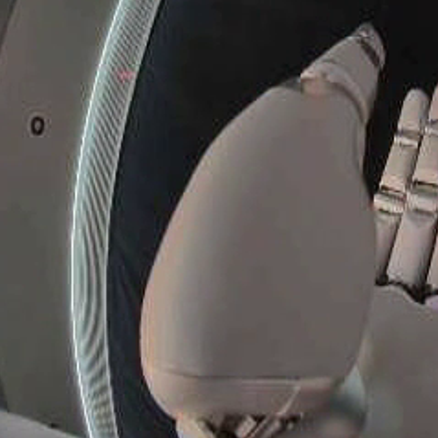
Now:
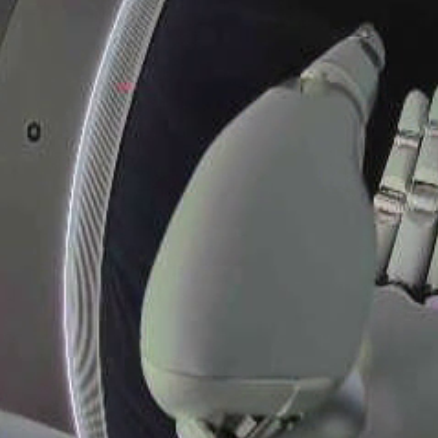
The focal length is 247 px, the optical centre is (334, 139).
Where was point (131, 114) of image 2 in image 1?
[132, 105]
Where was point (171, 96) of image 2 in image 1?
[173, 85]
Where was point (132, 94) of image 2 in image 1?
[134, 87]
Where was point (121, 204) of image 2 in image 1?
[125, 195]
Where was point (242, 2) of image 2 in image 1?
out of view
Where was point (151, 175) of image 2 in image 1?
[154, 164]
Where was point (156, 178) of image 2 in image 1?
[160, 167]
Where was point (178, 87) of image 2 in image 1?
[180, 75]
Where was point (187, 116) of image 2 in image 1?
[190, 104]
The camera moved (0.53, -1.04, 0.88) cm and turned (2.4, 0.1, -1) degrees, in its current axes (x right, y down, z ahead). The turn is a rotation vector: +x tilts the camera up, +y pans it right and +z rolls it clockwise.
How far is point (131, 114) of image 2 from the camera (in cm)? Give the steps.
Match in image 1: (132, 105)
Lens distortion: too large to triangulate
Depth ≈ 95.2 cm
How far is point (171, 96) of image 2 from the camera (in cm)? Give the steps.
Match in image 1: (173, 85)
Lens distortion: too large to triangulate
Depth ≈ 85.5 cm
